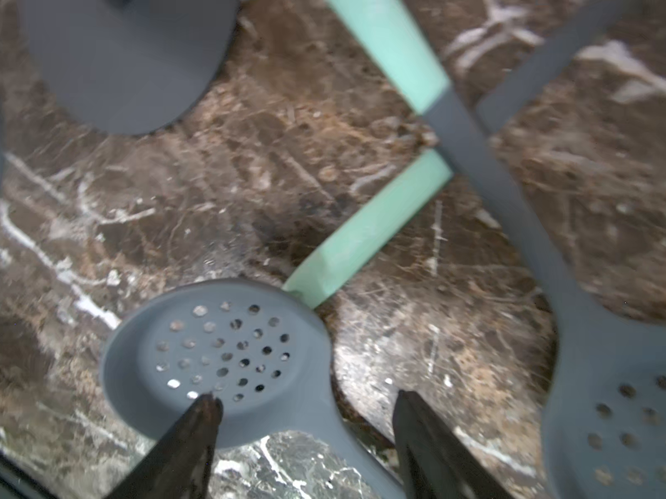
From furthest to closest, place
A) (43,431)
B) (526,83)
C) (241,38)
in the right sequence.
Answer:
(43,431), (241,38), (526,83)

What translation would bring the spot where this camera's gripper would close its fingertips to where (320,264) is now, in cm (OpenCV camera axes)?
(0.2, -4.3, 4.3)

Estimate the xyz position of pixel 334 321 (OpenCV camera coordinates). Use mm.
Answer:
(0, 37, 154)

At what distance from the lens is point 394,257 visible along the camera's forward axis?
0.145 meters

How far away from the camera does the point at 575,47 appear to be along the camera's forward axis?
114 mm

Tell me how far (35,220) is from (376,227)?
0.224 m

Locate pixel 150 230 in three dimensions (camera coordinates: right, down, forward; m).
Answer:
(-0.111, -0.011, 0.160)

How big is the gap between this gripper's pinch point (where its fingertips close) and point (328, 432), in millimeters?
71

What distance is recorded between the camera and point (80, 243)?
0.168 meters

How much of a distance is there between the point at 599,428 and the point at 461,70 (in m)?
0.160

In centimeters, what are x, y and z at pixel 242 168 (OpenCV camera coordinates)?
(-5.0, -4.1, 14.8)

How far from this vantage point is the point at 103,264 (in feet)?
0.552

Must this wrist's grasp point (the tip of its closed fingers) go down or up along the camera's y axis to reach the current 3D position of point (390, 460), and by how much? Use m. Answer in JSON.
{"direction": "down", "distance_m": 0.061}

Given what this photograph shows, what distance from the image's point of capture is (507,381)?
147 mm

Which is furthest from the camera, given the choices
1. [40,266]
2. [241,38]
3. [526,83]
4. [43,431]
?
[43,431]

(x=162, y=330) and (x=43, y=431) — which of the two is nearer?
(x=162, y=330)

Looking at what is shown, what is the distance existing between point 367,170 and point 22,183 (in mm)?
226

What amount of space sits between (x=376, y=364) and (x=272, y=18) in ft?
0.573

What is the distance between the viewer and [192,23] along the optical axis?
0.447 feet

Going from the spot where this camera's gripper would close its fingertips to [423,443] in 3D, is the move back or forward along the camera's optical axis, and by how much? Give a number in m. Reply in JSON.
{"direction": "back", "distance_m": 0.019}

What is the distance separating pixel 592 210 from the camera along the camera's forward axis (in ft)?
0.432

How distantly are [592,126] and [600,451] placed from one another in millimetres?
131

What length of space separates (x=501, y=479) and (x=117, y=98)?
0.284 meters

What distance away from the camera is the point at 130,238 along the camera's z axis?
163 millimetres

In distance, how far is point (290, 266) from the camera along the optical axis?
152 mm

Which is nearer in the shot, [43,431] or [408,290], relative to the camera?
[408,290]

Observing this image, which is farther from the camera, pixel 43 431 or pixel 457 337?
pixel 43 431
